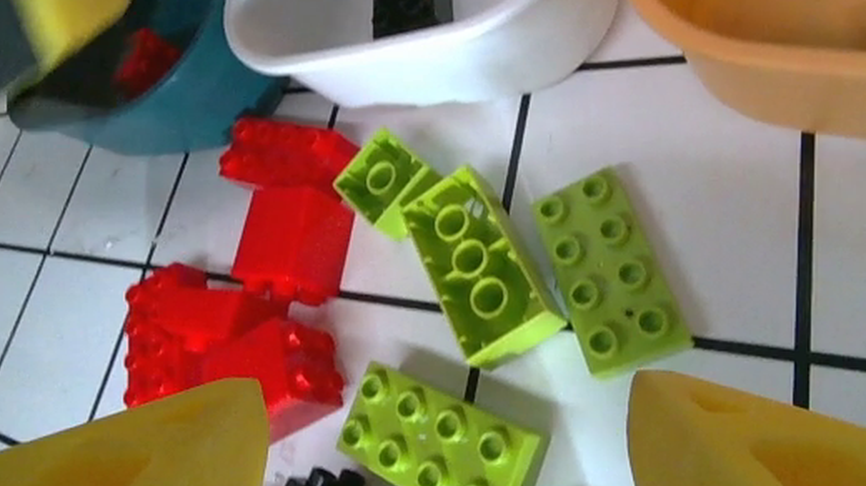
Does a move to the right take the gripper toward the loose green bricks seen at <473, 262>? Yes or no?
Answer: Yes.
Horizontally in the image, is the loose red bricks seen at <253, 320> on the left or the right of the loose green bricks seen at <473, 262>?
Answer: left
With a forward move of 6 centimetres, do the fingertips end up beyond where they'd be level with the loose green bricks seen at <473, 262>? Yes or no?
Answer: No.
